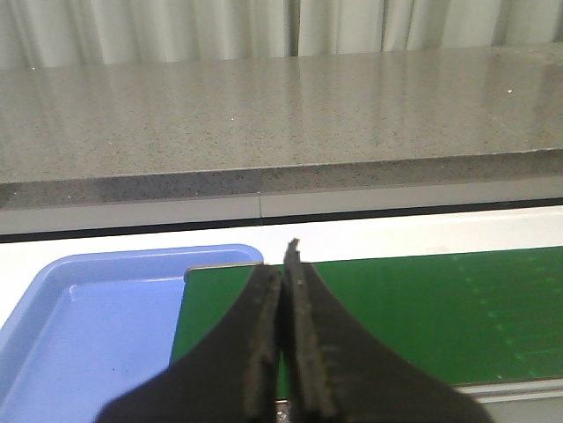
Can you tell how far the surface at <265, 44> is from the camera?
about 1.145 metres
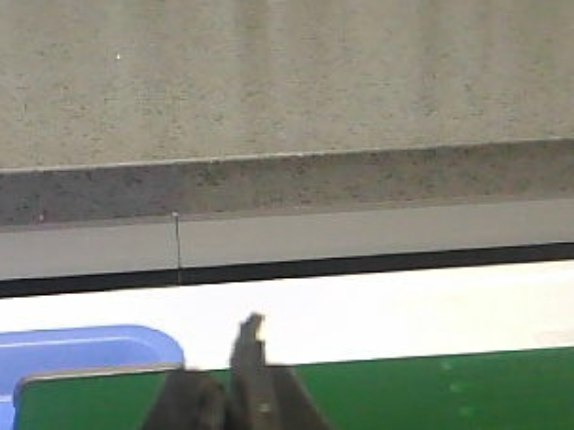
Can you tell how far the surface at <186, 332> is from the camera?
about 0.577 metres
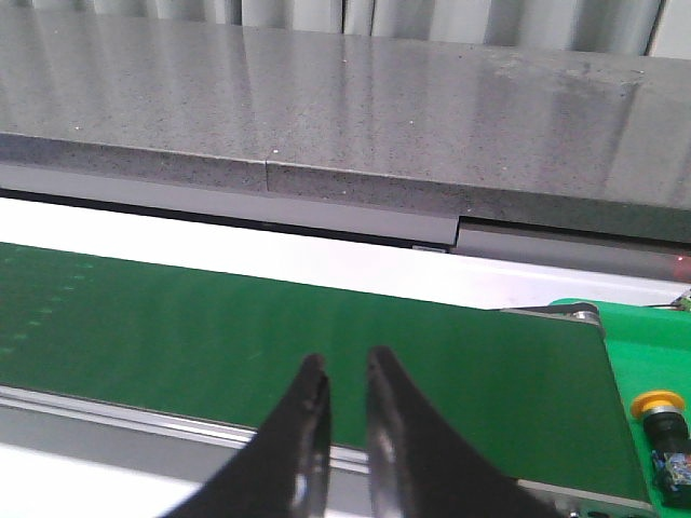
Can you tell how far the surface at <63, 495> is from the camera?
about 0.366 metres
